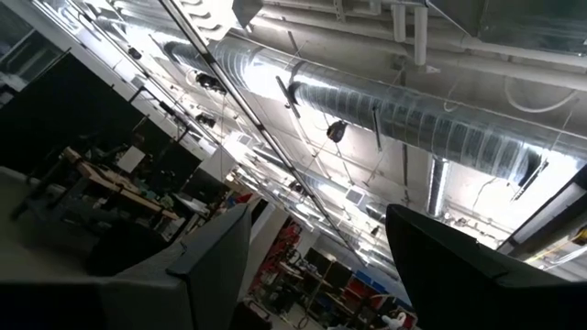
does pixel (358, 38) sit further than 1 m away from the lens Yes
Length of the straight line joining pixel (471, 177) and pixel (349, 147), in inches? 63.6 in
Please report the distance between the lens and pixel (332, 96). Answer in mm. 2914 mm
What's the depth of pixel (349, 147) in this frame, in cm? 427.9 cm
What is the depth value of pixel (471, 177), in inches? 125.7 in
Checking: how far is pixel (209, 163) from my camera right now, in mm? 4914 mm
